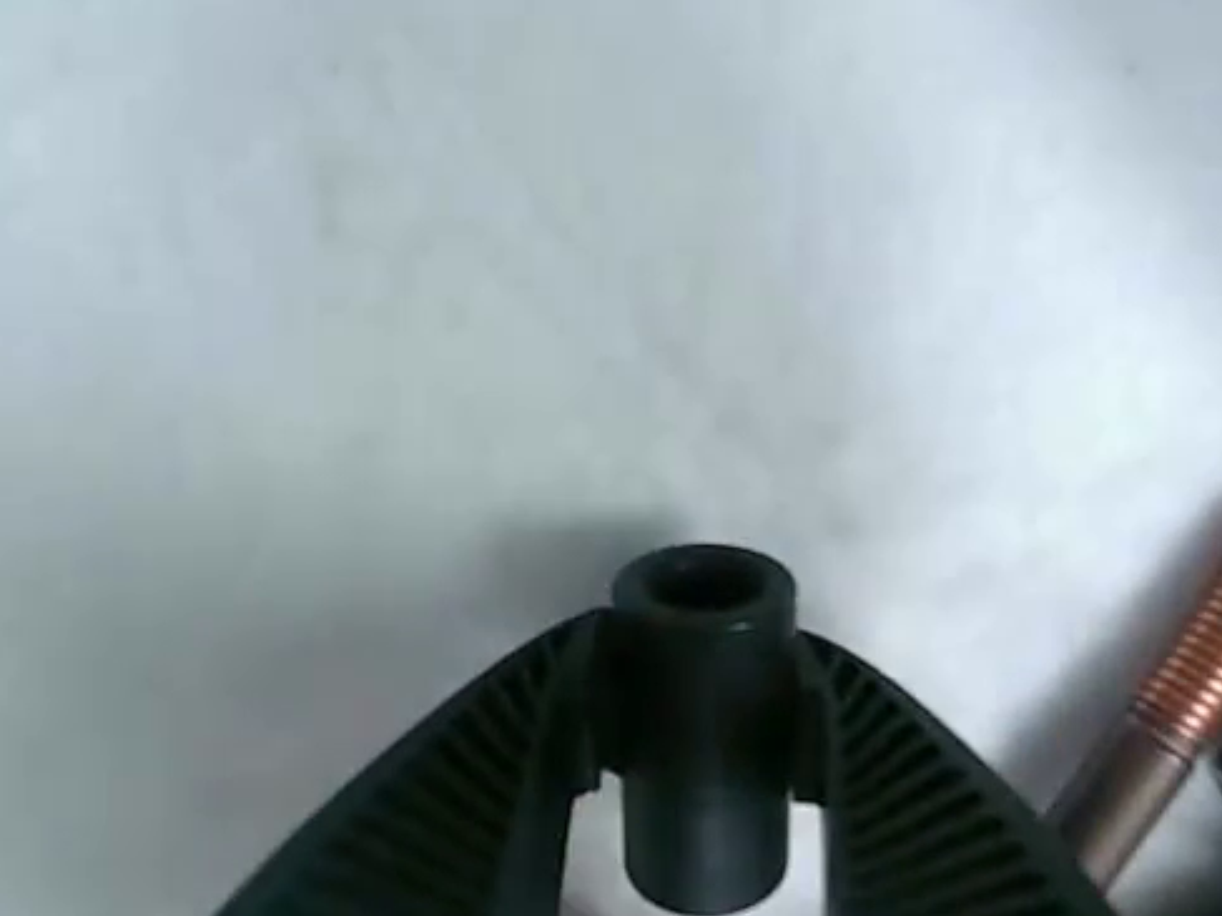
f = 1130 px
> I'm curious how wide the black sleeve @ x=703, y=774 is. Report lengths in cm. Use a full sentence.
The physical width of the black sleeve @ x=703, y=774 comes out to 1.9 centimeters.
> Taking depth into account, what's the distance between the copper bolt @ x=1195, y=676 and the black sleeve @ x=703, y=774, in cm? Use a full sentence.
As the crow flies, the copper bolt @ x=1195, y=676 to the black sleeve @ x=703, y=774 is 5.4 centimeters.
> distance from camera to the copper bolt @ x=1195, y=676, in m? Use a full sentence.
The distance between the lens and the copper bolt @ x=1195, y=676 is 0.122 meters.
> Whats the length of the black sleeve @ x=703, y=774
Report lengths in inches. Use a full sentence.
Lengthwise, the black sleeve @ x=703, y=774 comes in at around 1.6 inches.
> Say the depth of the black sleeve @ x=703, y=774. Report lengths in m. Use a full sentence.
The black sleeve @ x=703, y=774 lies at roughly 0.118 meters from the camera.
